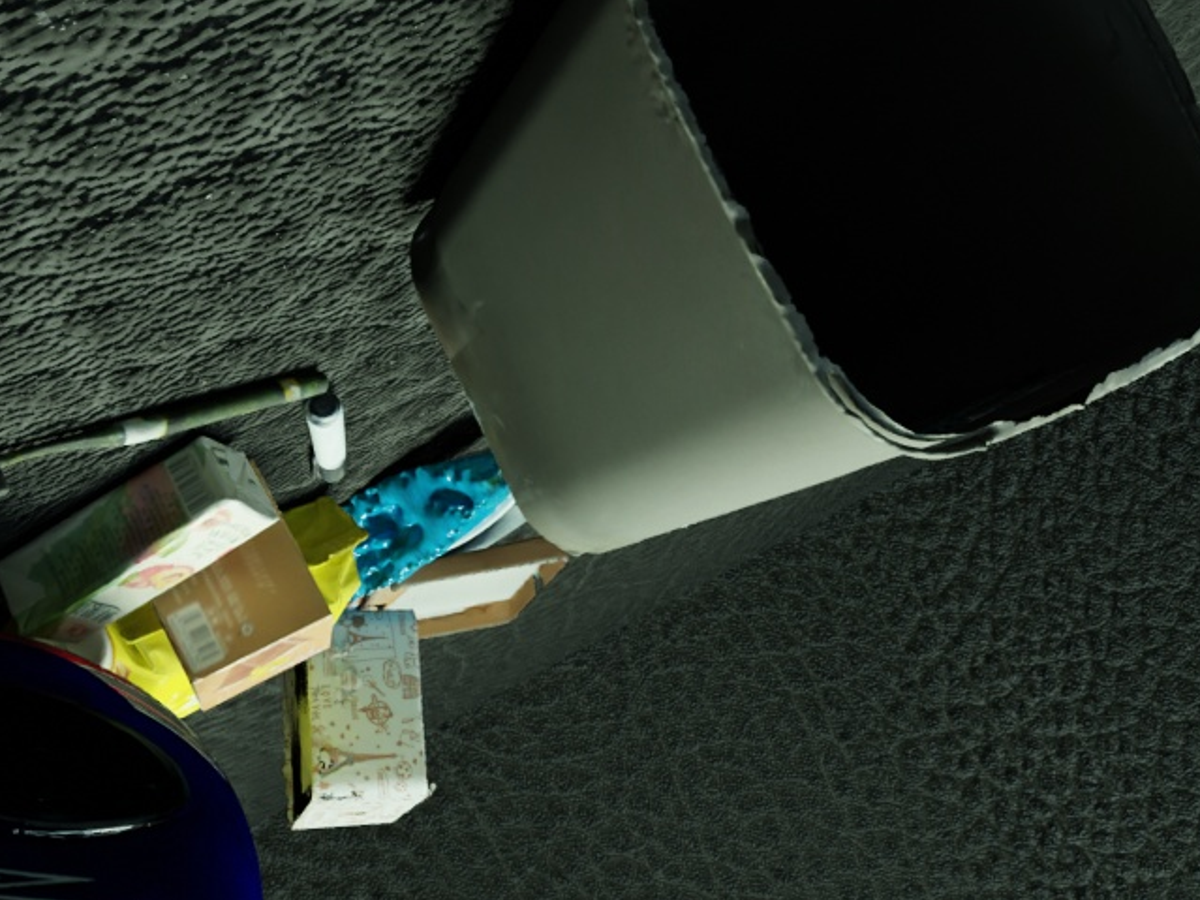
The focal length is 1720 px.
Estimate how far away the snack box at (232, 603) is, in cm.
89.0
